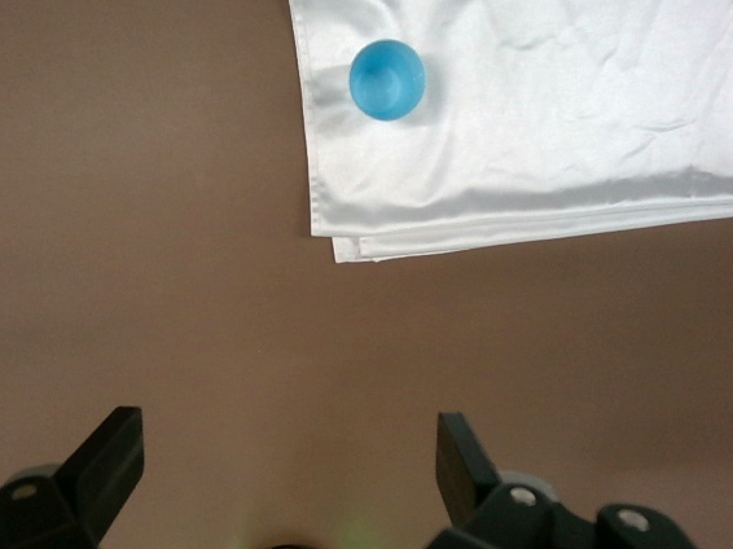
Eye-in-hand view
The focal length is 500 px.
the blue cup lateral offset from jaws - 72 mm right
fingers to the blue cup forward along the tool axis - 341 mm
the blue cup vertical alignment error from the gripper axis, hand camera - 201 mm up
